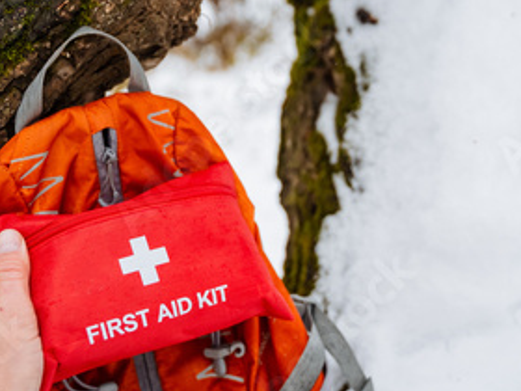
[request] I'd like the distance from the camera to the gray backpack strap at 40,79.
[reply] 472 mm
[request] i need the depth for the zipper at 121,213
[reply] 458 mm
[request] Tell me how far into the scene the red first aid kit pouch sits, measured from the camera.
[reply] 450 mm
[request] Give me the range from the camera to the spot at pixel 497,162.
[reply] 647 mm
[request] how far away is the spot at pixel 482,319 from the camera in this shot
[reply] 616 mm
